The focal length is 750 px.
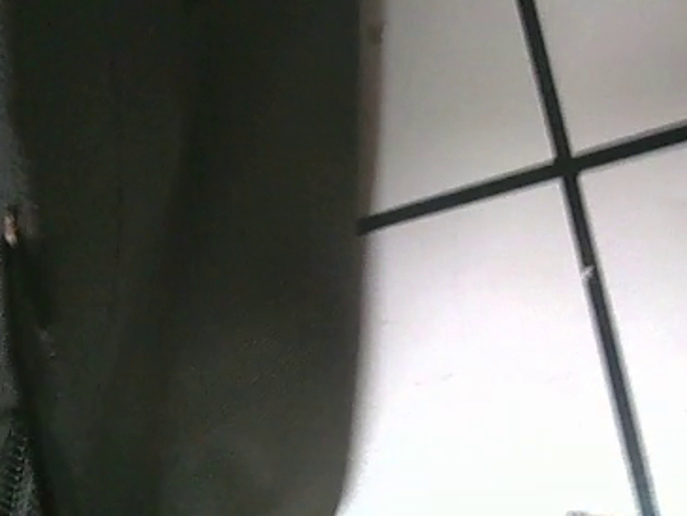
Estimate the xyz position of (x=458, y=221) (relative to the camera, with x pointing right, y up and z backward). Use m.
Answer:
(0.026, 0.008, -0.168)

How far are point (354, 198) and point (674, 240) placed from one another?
7.3 centimetres

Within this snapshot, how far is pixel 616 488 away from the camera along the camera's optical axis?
0.152m

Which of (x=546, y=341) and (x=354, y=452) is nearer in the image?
(x=546, y=341)

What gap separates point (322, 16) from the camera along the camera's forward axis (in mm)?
169

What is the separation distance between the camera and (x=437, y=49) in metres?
0.165

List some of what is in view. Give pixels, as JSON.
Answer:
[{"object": "backpack", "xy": [138, 204]}]

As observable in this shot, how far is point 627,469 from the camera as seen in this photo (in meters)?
0.150

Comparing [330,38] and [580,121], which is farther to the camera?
[330,38]

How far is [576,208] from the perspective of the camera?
0.150m

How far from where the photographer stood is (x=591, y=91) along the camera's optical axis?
0.145 meters

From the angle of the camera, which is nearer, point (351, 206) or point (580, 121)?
point (580, 121)

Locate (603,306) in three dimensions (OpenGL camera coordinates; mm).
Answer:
(53, -10, -149)

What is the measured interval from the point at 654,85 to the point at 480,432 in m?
0.085

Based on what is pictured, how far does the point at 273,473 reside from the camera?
7.12 inches

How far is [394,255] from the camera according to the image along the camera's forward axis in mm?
180

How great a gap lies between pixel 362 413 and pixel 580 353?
0.206ft

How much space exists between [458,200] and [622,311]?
4.4 centimetres
